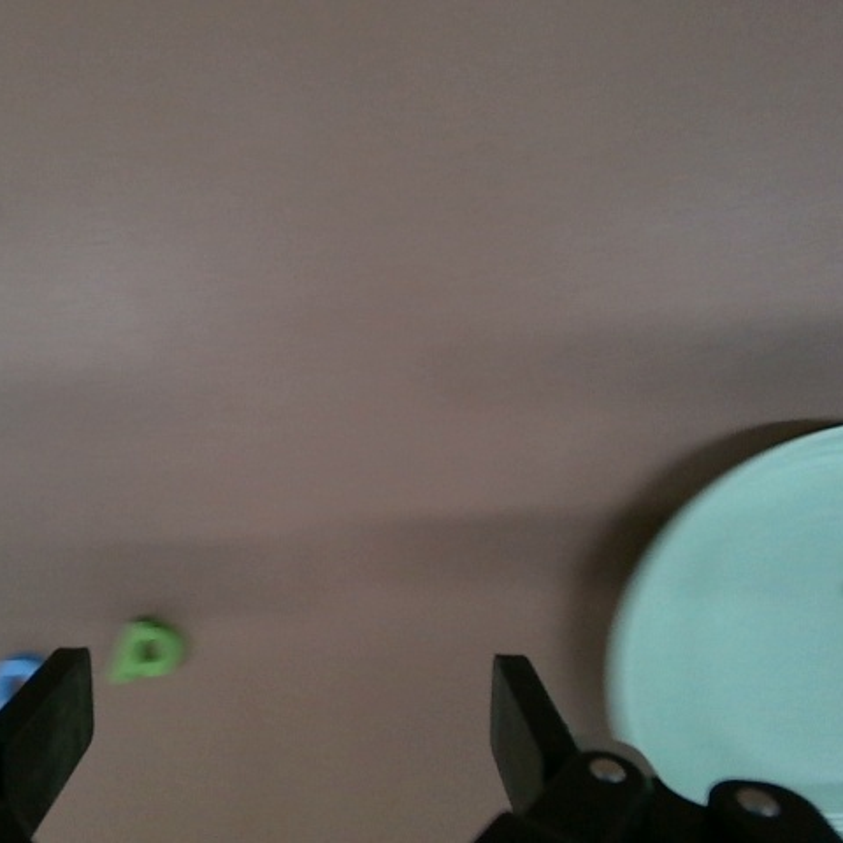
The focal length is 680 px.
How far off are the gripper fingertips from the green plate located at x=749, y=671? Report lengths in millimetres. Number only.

225

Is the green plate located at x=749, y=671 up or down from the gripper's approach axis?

down

